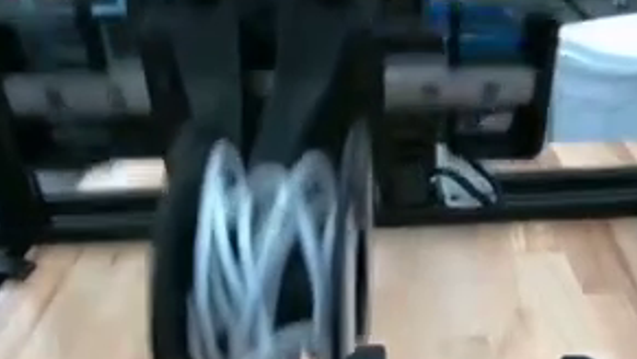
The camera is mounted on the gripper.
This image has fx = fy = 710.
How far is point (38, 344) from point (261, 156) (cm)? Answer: Straight line: 45.2cm.
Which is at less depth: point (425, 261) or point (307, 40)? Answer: That would be point (307, 40).
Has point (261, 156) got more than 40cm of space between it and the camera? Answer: no
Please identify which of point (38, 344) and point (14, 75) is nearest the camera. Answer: That's point (14, 75).
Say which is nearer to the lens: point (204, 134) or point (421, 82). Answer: That would be point (204, 134).
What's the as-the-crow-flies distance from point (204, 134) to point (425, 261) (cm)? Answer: Around 45.2cm.
